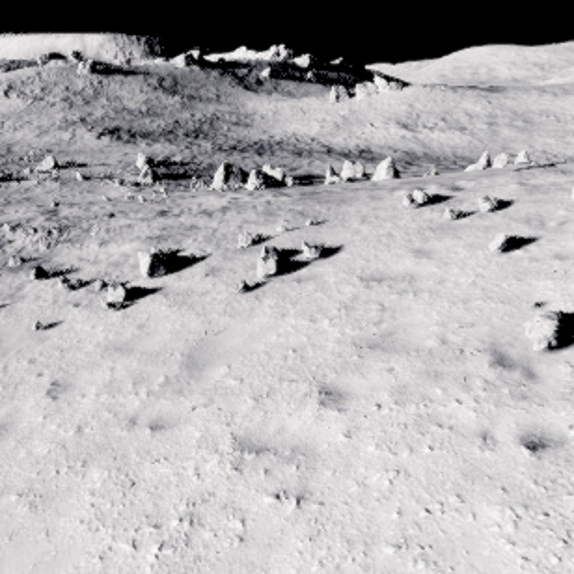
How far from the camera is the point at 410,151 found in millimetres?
59394

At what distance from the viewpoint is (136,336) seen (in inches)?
382

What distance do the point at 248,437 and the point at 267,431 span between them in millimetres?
208

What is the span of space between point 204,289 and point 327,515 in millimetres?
6565

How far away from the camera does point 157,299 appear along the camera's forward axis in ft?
36.6

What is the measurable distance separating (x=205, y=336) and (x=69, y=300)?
4517 millimetres

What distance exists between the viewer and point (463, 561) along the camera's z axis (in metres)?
4.20

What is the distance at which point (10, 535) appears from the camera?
5.88 meters

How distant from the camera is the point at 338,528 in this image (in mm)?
4846

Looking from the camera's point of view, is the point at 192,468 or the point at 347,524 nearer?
the point at 347,524

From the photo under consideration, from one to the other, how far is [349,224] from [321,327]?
4827 millimetres

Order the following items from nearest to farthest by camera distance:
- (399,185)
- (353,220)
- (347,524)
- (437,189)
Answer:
1. (347,524)
2. (353,220)
3. (437,189)
4. (399,185)

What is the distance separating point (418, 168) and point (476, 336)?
4161 cm

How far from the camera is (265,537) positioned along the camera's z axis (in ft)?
16.4

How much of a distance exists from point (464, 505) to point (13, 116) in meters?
90.8

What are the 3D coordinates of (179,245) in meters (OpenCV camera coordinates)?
(-2.47, -0.92, 14.53)

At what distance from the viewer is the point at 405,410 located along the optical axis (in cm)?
600

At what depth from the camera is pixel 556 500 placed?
4.43m

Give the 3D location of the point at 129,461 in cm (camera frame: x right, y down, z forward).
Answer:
(-169, 192, 651)

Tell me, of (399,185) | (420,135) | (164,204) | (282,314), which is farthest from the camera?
(420,135)

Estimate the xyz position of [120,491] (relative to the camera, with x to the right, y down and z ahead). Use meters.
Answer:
(-1.69, 2.11, 6.10)

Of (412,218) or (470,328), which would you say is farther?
(412,218)

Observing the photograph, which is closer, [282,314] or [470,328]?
[470,328]
